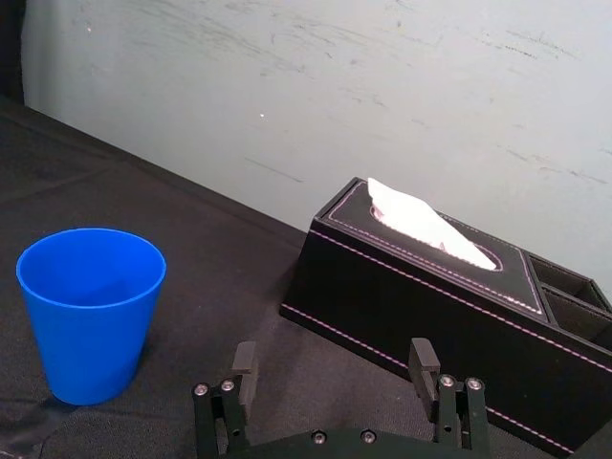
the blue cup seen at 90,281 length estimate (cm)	9.4
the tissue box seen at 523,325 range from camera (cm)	24.3
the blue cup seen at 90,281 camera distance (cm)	21.8
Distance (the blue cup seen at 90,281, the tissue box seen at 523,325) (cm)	27.0
